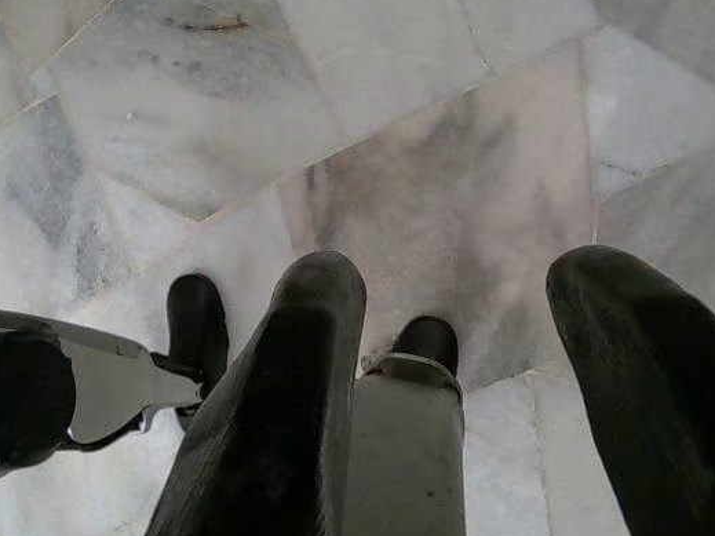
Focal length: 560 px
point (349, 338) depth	8.7cm
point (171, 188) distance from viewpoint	68.0cm
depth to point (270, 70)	65.2cm
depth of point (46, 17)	71.0cm
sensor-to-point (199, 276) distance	67.1cm
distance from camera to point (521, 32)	59.7cm
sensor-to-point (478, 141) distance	61.0cm
